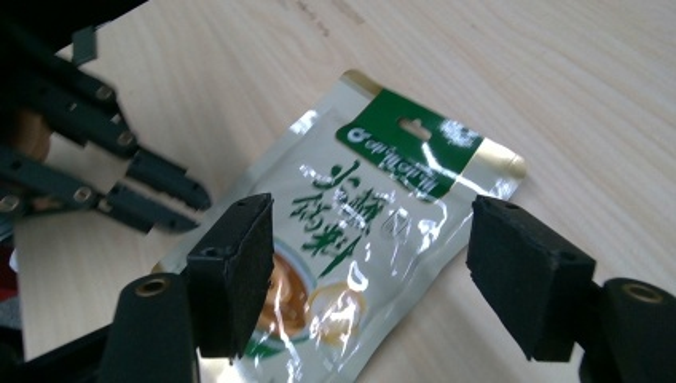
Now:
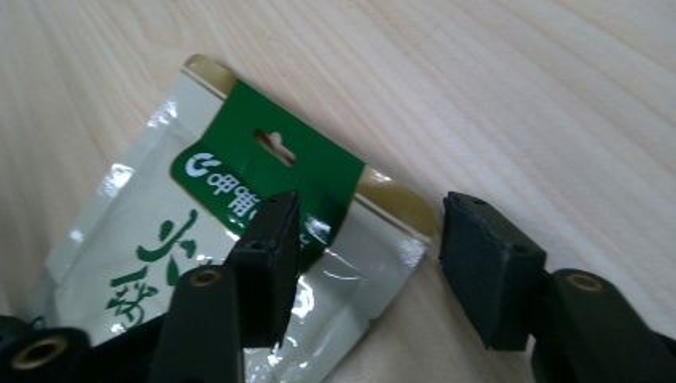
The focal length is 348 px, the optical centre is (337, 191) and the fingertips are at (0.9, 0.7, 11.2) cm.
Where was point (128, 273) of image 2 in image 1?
[307, 196]
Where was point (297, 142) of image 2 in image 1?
[432, 126]
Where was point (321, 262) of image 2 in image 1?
[450, 192]
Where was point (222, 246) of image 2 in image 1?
[380, 183]
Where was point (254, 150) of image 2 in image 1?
[397, 130]
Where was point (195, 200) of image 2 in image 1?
[357, 154]
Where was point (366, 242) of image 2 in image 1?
[480, 180]
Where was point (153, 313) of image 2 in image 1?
[330, 221]
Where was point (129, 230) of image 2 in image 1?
[305, 170]
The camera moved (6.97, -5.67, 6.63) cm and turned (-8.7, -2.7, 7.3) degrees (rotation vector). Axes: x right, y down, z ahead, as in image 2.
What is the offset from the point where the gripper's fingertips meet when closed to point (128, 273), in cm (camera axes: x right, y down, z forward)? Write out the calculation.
In image 1: (307, 196)
Lens distortion: small
With the camera's turn undone = (307, 196) rotated by (8.7, 2.7, -7.3) degrees = (321, 146)
Disparity in x = 321 - 128 = 193 px
Pixels from centre = 321 - 337 = -16 px
Depth = (focal length * move right - pixels from centre * move ahead) / disparity = (348 * 6.97 - (-16) * 6.63) / 193 = (2425.56 - (-106.08)) / 193 = 2531.64 / 193 = 13.1 cm
Right of the camera = (x - centre x) * depth / focal length = (128 - 337) * 13.1 / 348 = -7.9 cm
Down from the camera = (y - centre y) * depth / focal length = (273 - 191) * 13.1 / 348 = 3.1 cm
From the fingertips = (right, down, depth) - fingertips = (-7.9, 3.1, 13.1) - (0.9, 0.7, 11.2) = (-8.8, 2.4, 1.9) cm
Between the fingers? no
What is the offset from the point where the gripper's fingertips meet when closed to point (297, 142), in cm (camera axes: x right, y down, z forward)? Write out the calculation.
In image 1: (432, 126)
Lens distortion: small
With the camera's turn undone = (432, 126) rotated by (8.7, 2.7, -7.3) degrees = (441, 54)
Disparity in x = 441 - 297 = 144 px
Pixels from centre = 441 - 337 = 104 px
Depth = (focal length * move right - pixels from centre * move ahead) / disparity = (348 * 6.97 - 104 * 6.63) / 144 = (2425.56 - 689.52) / 144 = 1736.04 / 144 = 12.1 cm
Right of the camera = (x - centre x) * depth / focal length = (297 - 337) * 12.1 / 348 = -1.4 cm
Down from the camera = (y - centre y) * depth / focal length = (142 - 191) * 12.1 / 348 = -1.7 cm
From the fingertips = (right, down, depth) - fingertips = (-1.4, -1.7, 12.1) - (0.9, 0.7, 11.2) = (-2.3, -2.4, 0.9) cm
Between the fingers? no
